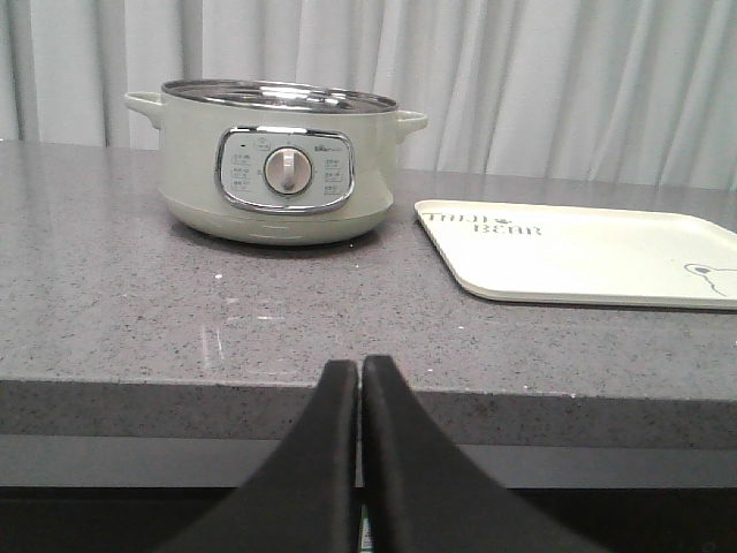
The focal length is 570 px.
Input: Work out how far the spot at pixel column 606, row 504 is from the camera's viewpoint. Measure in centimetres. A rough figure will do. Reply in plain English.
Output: From where the picture was taken, the spot at pixel column 606, row 504 is about 41cm away.
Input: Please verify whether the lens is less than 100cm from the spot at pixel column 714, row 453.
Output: Yes.
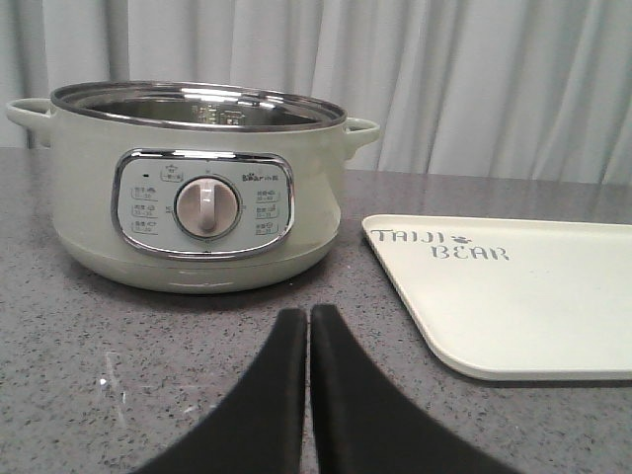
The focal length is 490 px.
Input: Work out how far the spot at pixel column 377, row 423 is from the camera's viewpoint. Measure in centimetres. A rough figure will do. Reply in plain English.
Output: From where the picture was taken, the spot at pixel column 377, row 423 is about 7cm away.
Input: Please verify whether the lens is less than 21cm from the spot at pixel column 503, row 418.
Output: No.
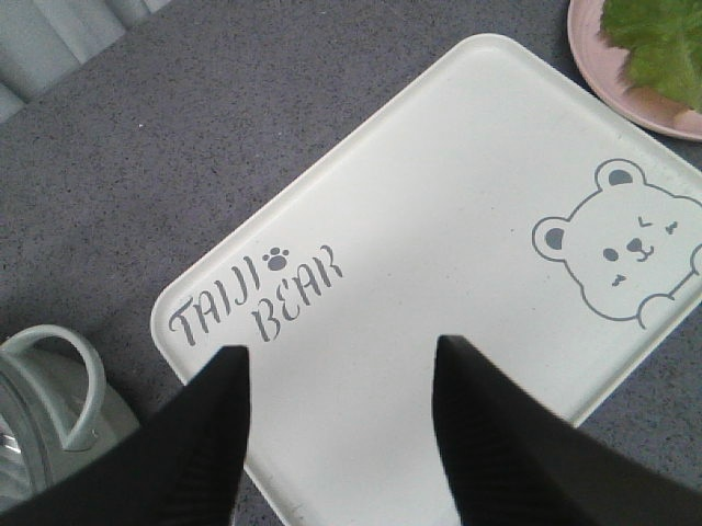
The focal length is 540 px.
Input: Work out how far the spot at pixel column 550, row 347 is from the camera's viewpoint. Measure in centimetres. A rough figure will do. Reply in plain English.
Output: From where the picture was taken, the spot at pixel column 550, row 347 is about 37cm away.
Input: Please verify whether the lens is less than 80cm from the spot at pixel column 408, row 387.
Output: Yes.
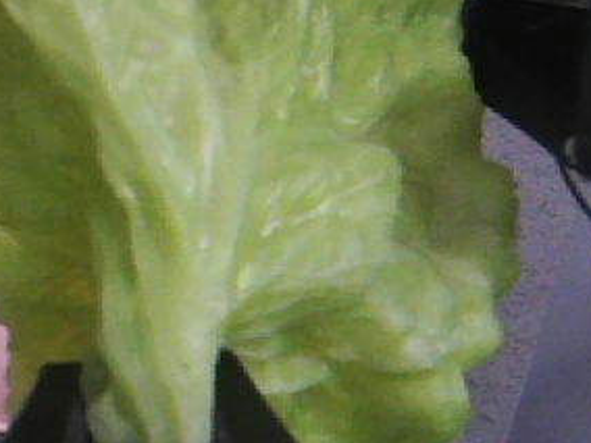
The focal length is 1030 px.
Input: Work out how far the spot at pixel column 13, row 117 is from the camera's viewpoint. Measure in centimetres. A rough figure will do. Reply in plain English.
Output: From where the picture was taken, the spot at pixel column 13, row 117 is about 11cm away.
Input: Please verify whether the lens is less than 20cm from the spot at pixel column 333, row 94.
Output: Yes.
